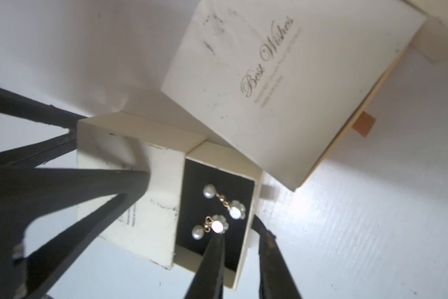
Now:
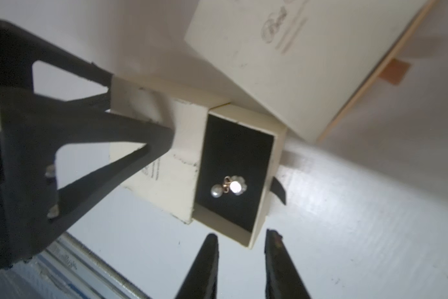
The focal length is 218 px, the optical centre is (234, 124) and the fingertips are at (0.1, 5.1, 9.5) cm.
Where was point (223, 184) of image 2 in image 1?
[205, 225]
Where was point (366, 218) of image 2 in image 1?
[342, 246]
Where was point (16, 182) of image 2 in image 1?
out of view
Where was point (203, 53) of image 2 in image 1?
[182, 104]
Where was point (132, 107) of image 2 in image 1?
[101, 149]
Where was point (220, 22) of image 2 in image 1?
[198, 74]
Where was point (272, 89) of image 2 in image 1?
[252, 139]
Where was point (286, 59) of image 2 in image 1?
[265, 112]
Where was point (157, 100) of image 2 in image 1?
[130, 145]
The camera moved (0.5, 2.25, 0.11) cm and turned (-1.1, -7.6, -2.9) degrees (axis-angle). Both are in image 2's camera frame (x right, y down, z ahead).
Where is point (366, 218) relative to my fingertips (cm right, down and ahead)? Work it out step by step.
In image 1: (342, 246)
Lens distortion: small
With the camera's turn undone = (342, 246) rotated by (1.1, 7.6, 2.9) degrees = (372, 256)
Parallax in y = 256 - 218 = 38 px
Pixels from centre = 256 - 124 = 132 px
Depth = (focal length * move down - pixels from centre * move ahead) / parallax = (218 * 2.25 - 132 * 0.11) / 38 = (490.5 - 14.52) / 38 = 475.98 / 38 = 12.5 cm
Right of the camera: about 7.6 cm
Down from the camera: about 5.0 cm
From the fingertips = (right, down, depth) - fingertips = (7.6, 5.0, 12.5) - (0.1, 5.1, 9.5) = (7.5, -0.1, 3.0) cm
Between the fingers? no
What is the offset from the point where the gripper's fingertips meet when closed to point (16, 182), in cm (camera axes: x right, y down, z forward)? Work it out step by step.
In image 1: out of view, so can't triangulate
Estimated depth: about 8.1 cm
Right of the camera: about -8.1 cm
Down from the camera: about 2.0 cm
From the fingertips = (right, down, depth) - fingertips = (-8.1, 2.0, 8.1) - (0.1, 5.1, 9.5) = (-8.2, -3.1, -1.4) cm
Between the fingers? no
